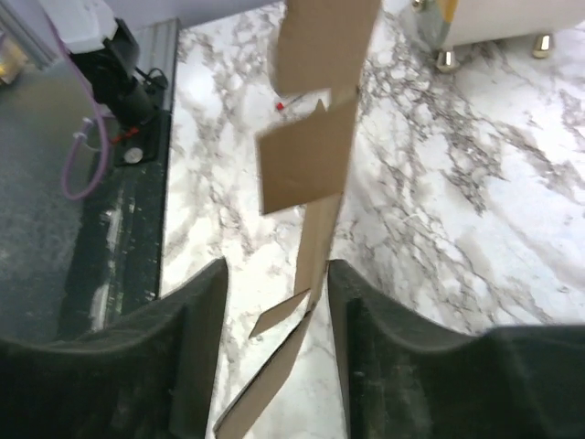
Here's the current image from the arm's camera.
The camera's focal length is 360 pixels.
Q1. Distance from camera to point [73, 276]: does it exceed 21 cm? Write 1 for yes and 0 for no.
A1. 1

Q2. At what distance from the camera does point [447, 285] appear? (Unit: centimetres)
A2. 36.1 cm

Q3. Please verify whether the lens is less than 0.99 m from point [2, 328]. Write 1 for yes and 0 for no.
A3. 1

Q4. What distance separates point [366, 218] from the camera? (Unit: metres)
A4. 0.418 m

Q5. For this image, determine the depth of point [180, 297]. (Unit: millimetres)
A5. 100 mm

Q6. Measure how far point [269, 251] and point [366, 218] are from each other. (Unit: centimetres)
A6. 12.1 cm

